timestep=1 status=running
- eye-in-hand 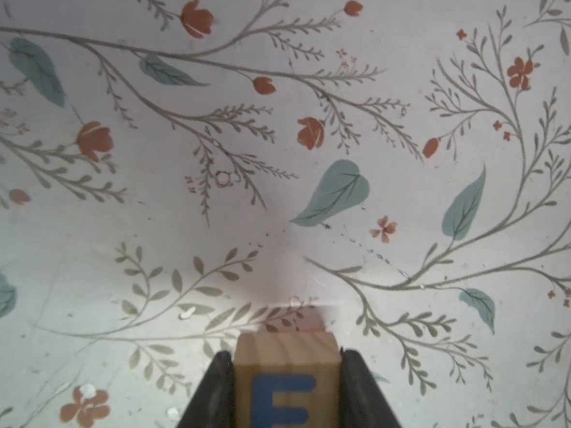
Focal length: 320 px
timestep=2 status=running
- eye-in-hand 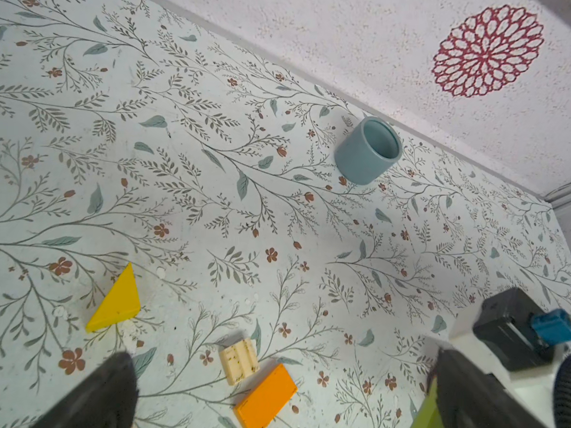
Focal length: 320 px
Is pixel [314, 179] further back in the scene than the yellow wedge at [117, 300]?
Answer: Yes.
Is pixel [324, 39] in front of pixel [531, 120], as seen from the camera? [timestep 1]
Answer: Yes.
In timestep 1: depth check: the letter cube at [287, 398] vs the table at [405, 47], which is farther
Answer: Between the letter cube at [287, 398] and the table at [405, 47], the greater distance from the camera belongs to the table.
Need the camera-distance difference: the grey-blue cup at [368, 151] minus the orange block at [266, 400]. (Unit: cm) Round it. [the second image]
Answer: The front-to-back separation from the orange block at [266, 400] back to the grey-blue cup at [368, 151] is 13 cm.
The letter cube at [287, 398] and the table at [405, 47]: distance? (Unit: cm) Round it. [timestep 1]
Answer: The Euclidean distance from the letter cube at [287, 398] to the table at [405, 47] measures 12 cm.
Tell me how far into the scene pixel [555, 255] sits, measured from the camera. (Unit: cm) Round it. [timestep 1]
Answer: By my estimate, pixel [555, 255] is 16 cm from the camera.
